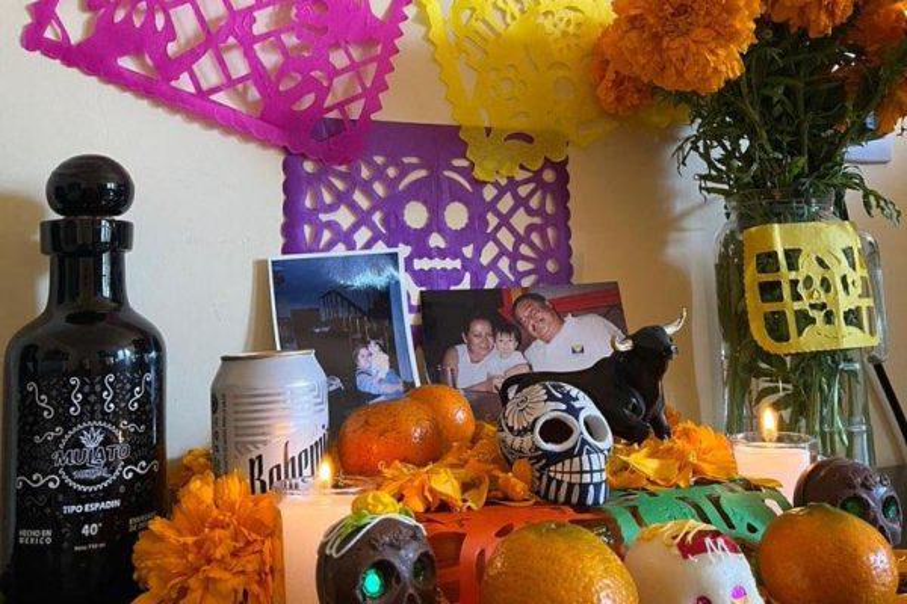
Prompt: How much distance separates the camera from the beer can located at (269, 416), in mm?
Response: 781 mm

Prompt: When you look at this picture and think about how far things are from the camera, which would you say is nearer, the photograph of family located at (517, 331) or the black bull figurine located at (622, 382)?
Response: the black bull figurine

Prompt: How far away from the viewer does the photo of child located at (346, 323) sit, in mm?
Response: 921 mm

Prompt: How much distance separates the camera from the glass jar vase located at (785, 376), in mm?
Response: 980 mm

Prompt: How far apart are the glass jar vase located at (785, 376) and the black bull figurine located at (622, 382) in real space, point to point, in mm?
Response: 210 mm

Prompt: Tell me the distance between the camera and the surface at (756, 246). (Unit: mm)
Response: 969 mm

